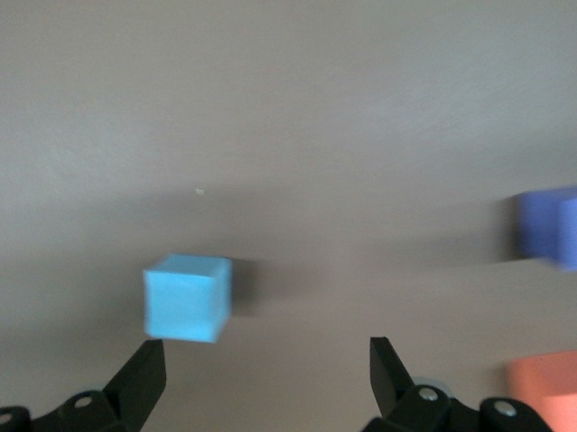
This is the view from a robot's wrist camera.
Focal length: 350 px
Input: In a Cartesian frame with y pointing up over the image, would subtracting the y of the orange block at x=542, y=380 from the y of the blue block at x=187, y=285 give a negative or positive number?
Output: positive
Input: Facing the lens head-on, would the orange block at x=542, y=380 be off to your right or left?
Output: left
Input: From the camera's viewpoint, would 'go right of the orange block at x=542, y=380' be a good hint for finding the blue block at x=187, y=285?
Output: no
Input: If every pixel's y were replaced by height minus y, which side would the blue block at x=187, y=285 land on, right or left?
Output: left
Input: Trimming the picture strip by strip from its top, does the blue block at x=187, y=285 survive longer than the orange block at x=542, y=380?
Output: no
